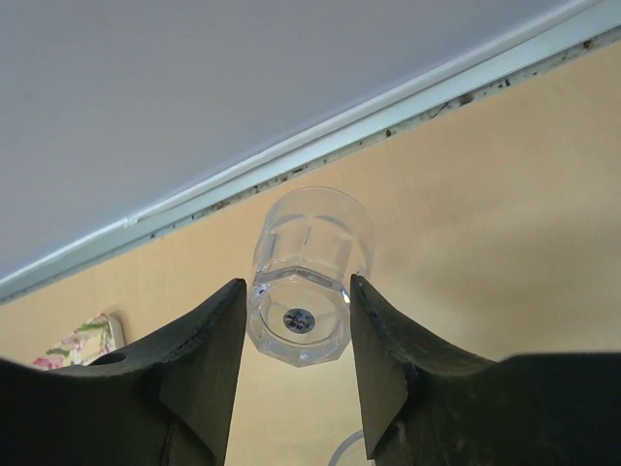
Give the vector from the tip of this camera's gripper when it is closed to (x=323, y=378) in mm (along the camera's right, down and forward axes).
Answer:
(14, 89, 141)

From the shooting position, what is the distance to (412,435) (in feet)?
0.205

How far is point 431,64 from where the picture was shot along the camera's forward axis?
269 millimetres

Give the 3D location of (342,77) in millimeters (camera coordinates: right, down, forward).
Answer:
(21, -111, 269)

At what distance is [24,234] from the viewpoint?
47.0cm

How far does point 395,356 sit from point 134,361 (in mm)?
49

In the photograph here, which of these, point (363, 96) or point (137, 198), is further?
point (137, 198)

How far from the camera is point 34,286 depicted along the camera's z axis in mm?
604

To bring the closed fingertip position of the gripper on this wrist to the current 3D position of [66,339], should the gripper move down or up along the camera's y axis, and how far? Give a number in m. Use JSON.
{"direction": "down", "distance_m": 0.113}

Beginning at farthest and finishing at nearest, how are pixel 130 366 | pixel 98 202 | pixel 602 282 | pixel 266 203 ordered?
pixel 98 202 > pixel 266 203 > pixel 602 282 > pixel 130 366

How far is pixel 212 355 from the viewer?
0.093 metres

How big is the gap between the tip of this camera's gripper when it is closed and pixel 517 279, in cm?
14.9

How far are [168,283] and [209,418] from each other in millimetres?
340

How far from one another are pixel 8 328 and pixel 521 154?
767mm

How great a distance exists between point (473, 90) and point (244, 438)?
329mm

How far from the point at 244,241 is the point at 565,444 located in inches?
13.09

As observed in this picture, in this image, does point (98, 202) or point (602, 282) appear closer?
point (602, 282)

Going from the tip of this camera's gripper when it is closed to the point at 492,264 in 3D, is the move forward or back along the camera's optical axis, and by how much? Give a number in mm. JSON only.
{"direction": "forward", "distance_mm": 85}

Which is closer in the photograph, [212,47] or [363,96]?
[212,47]

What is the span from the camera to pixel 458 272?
245 mm

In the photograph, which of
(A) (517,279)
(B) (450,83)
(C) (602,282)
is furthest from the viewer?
(B) (450,83)

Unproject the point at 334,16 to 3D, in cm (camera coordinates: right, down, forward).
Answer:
(1.2, -12.4, 21.6)

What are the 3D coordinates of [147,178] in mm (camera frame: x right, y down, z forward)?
(-160, -56, 372)

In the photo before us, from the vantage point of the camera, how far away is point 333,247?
0.147 m

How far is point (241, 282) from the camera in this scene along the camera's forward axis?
0.451ft

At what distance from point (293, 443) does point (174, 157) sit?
0.260 meters

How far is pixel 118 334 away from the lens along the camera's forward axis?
1.425 feet
